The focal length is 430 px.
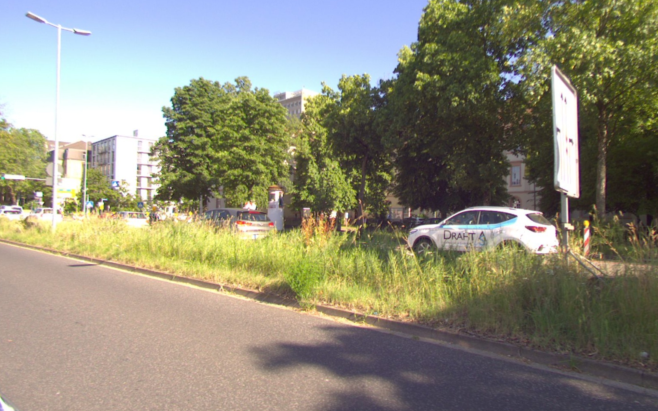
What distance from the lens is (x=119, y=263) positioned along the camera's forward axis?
443 inches

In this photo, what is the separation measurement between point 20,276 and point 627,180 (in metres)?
30.3

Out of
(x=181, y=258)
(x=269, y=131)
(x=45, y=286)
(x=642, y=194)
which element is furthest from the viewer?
(x=269, y=131)

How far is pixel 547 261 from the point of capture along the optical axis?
553 cm

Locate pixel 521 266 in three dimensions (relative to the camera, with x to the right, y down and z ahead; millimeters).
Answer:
(2593, 797, 5665)

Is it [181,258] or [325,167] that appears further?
[325,167]

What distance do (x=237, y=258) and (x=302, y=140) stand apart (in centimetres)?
5212

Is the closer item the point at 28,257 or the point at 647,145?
the point at 28,257

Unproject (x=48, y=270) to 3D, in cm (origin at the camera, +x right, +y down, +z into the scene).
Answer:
(-705, 158, 1103)

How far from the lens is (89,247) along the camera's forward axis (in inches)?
528

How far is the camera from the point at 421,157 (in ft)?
96.4

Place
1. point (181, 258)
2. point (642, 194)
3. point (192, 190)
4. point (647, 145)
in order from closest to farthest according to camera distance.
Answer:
point (181, 258)
point (647, 145)
point (642, 194)
point (192, 190)

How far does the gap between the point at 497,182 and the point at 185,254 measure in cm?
1710

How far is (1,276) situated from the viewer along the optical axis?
10139 millimetres

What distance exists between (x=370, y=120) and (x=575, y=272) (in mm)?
20479

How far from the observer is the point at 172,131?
51613mm

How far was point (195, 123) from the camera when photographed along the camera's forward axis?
160 ft

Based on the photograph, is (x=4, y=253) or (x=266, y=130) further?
(x=266, y=130)

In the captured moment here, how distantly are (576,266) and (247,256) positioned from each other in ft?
20.5

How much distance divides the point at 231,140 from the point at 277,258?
31608mm

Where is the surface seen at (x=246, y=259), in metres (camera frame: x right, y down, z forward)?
(-1.58, 1.00, 8.28)

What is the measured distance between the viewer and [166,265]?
980 centimetres

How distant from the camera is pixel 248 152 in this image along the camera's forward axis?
37909 millimetres
